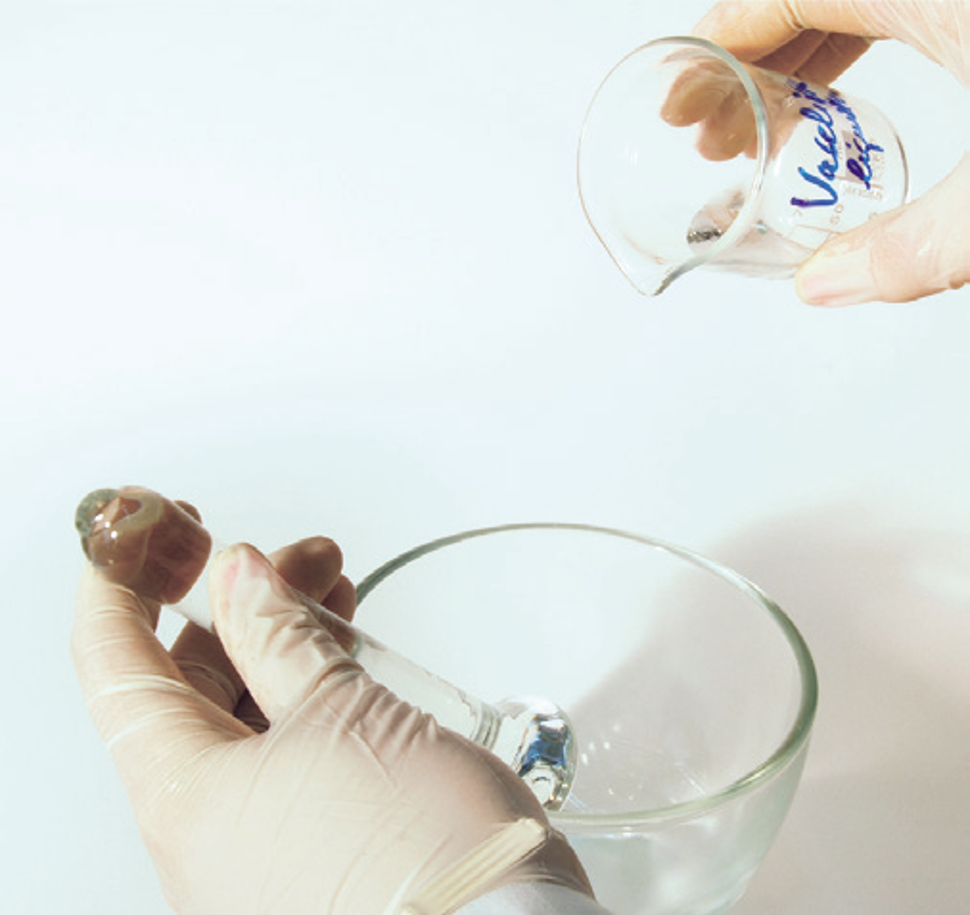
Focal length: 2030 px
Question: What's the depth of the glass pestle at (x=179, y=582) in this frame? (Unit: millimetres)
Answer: The depth is 465 millimetres.

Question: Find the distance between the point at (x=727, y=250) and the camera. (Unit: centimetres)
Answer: Approximately 52.7 centimetres.

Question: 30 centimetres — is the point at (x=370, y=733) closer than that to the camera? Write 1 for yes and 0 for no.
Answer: 0

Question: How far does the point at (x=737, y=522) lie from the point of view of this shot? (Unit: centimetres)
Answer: Close to 69.5 centimetres.

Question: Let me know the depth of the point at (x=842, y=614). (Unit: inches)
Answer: About 25.6 inches from the camera.

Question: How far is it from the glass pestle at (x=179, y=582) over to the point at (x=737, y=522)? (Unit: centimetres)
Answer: Around 27.8 centimetres.

